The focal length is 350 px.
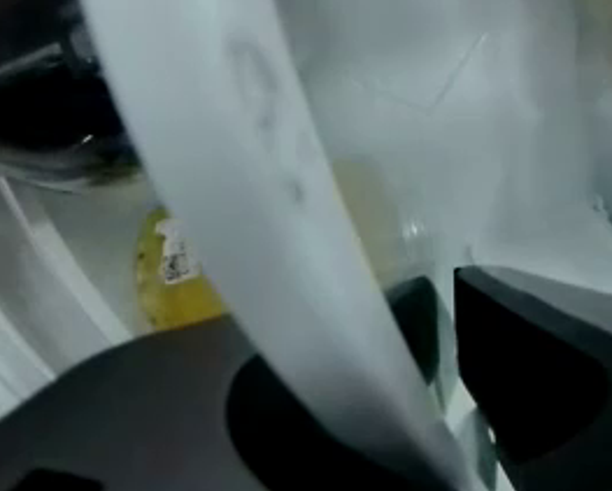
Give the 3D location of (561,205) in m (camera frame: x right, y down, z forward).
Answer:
(0.329, -0.030, 0.389)

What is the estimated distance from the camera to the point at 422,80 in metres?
0.326

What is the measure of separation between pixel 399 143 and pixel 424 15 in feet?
0.481

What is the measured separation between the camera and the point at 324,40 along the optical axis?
32.1cm

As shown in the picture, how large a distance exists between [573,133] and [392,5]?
271mm

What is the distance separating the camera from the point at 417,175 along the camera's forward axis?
0.396 metres

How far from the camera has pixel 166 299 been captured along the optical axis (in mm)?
207

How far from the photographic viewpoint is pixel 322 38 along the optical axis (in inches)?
12.58

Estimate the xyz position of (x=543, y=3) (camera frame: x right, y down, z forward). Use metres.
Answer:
(0.233, -0.237, 0.241)

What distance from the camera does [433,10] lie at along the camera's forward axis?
0.908ft

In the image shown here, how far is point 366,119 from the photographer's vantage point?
1.200ft

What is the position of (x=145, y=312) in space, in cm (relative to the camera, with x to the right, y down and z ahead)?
(-9.1, 4.1, 21.8)

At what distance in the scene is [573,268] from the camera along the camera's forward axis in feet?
1.114

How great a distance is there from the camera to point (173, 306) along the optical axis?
0.208 meters
